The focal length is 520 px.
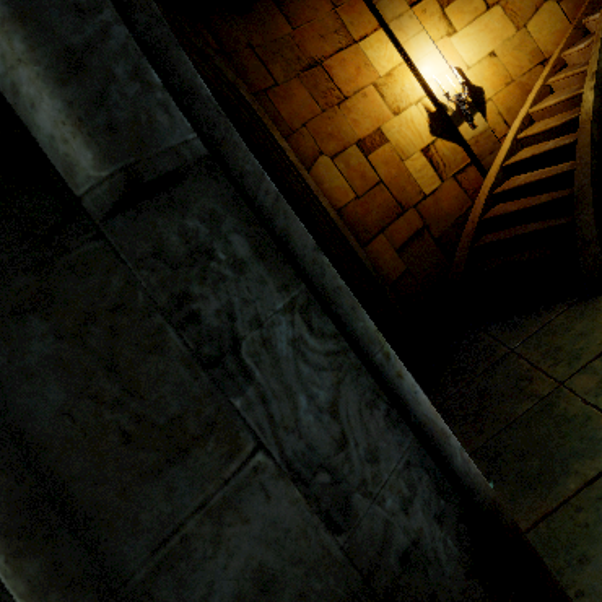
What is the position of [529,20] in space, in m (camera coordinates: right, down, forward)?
(3.65, -4.48, 7.41)

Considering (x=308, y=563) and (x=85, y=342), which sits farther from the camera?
(x=308, y=563)

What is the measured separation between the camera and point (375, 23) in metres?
7.55

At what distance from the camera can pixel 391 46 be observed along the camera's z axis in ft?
25.0

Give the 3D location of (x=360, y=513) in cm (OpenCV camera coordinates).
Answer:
(10, 34, 90)

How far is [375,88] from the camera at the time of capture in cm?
760

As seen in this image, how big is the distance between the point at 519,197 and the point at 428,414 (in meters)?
6.95

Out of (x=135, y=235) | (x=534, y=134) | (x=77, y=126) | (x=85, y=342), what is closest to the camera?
(x=77, y=126)

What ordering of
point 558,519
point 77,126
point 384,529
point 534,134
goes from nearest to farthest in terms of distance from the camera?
1. point 77,126
2. point 384,529
3. point 558,519
4. point 534,134

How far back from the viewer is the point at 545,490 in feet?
12.1

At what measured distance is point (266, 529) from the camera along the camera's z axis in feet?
2.65

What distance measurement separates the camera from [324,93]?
287 inches

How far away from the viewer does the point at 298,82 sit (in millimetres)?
7134

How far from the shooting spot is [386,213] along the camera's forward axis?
7.42 meters

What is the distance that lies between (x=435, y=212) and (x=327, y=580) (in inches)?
294

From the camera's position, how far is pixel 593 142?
212 inches

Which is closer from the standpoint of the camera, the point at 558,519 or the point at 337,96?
the point at 558,519

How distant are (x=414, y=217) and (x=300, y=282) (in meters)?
7.03

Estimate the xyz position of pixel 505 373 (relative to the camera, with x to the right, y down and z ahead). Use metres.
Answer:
(2.12, 0.73, 5.33)

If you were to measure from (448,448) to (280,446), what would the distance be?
34cm

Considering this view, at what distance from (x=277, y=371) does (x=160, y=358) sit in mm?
188

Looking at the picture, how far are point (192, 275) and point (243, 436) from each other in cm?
25

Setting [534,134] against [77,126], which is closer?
[77,126]
